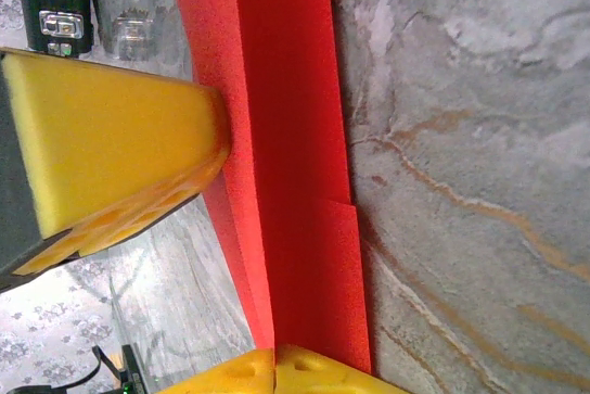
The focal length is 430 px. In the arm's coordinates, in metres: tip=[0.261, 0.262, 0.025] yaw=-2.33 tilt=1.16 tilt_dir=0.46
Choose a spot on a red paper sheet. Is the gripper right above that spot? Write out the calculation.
Red paper sheet: pixel (255, 9)
Going straight down, the gripper lands at: (323, 356)
Error right in the image ≈ 0.002 m
Error up in the image ≈ 0.075 m
Image right, in the arm's axes = (cos(yaw), sin(yaw)) = (cos(-2.33), sin(-2.33)) = (-0.688, -0.725)
Image up, in the arm's axes = (-sin(yaw), cos(yaw)) = (0.725, -0.688)
Move = error right × image right + error up × image up = 0.002 × (-0.688, -0.725) + 0.075 × (0.725, -0.688) = (0.053, -0.053) m
New position = tip + move = (0.261, 0.262) + (0.053, -0.053) = (0.314, 0.209) m
Length of the move = √(0.053² + (-0.053)²) = 0.075 m
Lined up (within 0.02 m)? 0.075 ≥ 0.02, so no
